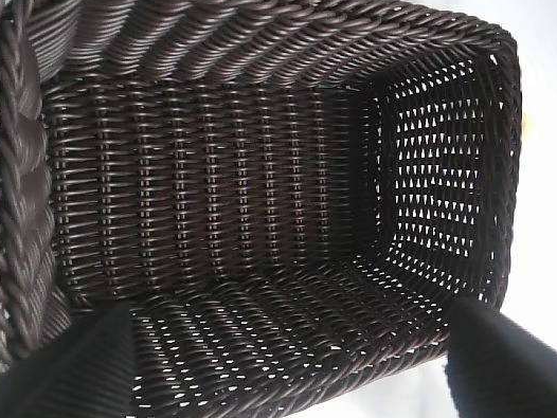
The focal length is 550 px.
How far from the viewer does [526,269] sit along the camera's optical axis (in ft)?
1.834

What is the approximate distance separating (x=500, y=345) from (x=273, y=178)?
256mm

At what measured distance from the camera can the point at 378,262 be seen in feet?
1.220

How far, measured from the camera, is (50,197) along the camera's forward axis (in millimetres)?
273

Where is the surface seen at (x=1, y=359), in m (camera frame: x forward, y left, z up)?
(0.181, 0.089, -0.049)

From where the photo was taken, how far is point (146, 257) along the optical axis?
302 millimetres

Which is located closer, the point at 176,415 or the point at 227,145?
the point at 176,415

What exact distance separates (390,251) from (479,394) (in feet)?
0.928

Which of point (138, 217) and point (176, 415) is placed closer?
point (176, 415)

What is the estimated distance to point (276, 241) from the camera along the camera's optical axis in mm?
345

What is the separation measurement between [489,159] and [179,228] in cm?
18.5

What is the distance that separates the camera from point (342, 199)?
37.0 cm

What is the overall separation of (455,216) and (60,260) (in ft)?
0.749

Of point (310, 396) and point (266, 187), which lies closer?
point (310, 396)

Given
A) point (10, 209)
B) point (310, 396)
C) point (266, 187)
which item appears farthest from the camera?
point (266, 187)

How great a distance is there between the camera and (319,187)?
14.11 inches

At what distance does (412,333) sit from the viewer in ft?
0.988

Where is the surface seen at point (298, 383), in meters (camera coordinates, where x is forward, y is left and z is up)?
(0.249, -0.009, -0.080)

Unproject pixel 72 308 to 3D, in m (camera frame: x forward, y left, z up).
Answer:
(0.284, 0.105, -0.051)

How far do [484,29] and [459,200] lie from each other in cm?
10.2

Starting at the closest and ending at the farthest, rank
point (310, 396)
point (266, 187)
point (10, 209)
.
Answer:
point (10, 209) < point (310, 396) < point (266, 187)

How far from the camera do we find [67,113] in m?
0.271

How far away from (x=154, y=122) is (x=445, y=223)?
0.615 ft
